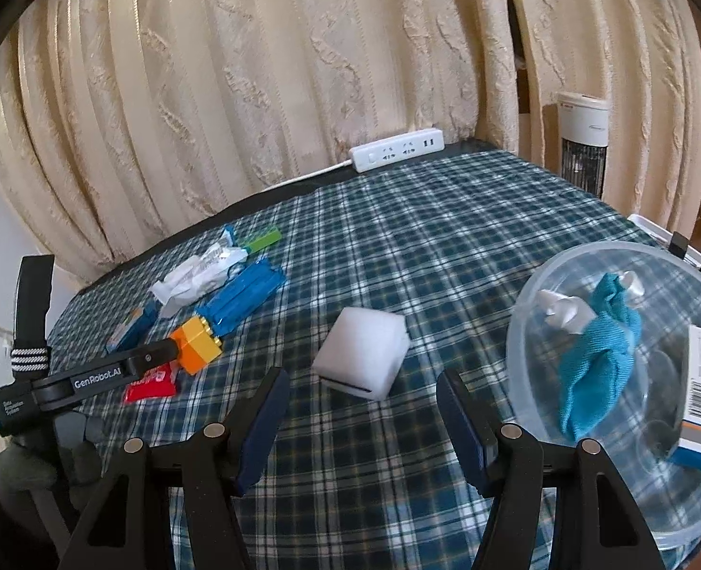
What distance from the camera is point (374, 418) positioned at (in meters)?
0.164

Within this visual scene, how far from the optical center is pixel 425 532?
0.103 meters

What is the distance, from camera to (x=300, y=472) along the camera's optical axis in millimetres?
147

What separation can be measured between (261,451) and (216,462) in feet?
0.067

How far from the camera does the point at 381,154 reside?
0.506m

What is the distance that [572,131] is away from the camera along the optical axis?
0.394m

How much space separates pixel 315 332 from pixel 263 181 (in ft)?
1.381

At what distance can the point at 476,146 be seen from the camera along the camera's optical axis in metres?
0.497

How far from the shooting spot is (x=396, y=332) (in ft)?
0.582

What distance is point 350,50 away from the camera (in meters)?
0.399

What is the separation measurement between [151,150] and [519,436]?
26.22 inches

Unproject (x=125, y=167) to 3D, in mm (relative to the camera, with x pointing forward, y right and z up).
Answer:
(431, -458, 241)

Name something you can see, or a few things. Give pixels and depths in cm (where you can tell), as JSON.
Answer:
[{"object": "white sponge", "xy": [360, 352], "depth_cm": 17.2}, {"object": "clear bowl", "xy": [518, 354]}, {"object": "white power strip", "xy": [396, 150], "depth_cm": 50.6}]

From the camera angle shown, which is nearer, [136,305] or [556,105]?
[136,305]

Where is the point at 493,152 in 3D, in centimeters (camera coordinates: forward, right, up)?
(45.4, 25.9, 24.6)

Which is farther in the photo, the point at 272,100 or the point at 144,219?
the point at 144,219

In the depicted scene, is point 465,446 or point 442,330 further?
point 442,330

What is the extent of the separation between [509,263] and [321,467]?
0.217m
